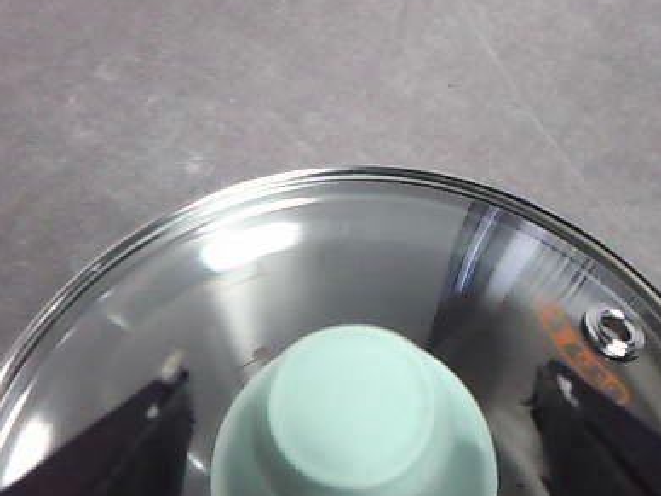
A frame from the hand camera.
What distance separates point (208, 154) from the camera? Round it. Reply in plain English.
Maybe 38 cm.
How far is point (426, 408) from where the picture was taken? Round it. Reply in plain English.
12 cm, roughly.
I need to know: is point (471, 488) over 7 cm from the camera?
yes
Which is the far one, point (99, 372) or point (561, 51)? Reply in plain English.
Point (561, 51) sits farther back.
